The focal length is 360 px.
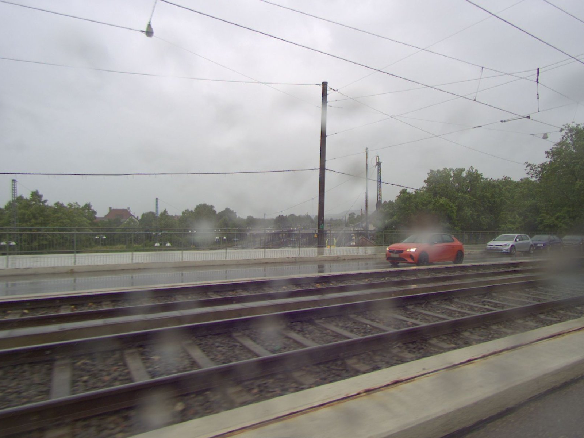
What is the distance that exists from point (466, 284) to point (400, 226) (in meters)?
28.9

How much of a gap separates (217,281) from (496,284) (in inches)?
248

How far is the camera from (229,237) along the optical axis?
70.3 ft

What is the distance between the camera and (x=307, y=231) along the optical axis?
24.5 meters

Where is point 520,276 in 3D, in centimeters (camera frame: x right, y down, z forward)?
(630, 151, 998)

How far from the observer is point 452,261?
564 inches

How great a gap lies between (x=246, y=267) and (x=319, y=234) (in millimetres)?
9261

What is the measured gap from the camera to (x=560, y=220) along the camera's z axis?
152 ft

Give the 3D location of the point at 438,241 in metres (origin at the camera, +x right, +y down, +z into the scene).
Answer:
(6.60, 0.98, 16.21)

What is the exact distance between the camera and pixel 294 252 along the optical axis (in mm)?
18917

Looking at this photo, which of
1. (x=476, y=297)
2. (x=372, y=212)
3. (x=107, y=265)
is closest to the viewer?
(x=476, y=297)

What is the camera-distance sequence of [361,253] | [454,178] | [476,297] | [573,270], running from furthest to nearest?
[454,178] > [361,253] > [573,270] > [476,297]

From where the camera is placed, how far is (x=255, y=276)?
947 cm

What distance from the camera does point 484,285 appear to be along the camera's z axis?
806 cm

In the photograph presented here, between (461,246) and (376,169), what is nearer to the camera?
(461,246)

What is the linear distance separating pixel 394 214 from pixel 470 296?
3054cm

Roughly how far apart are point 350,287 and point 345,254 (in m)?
12.3

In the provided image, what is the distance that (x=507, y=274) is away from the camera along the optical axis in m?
9.73

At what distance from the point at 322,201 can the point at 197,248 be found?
977 centimetres

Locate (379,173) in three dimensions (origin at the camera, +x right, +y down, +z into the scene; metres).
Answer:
(12.27, -6.21, 50.86)

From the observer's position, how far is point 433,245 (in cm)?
1587

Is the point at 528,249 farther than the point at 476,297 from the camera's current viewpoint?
Yes

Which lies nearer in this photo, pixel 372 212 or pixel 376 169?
pixel 372 212
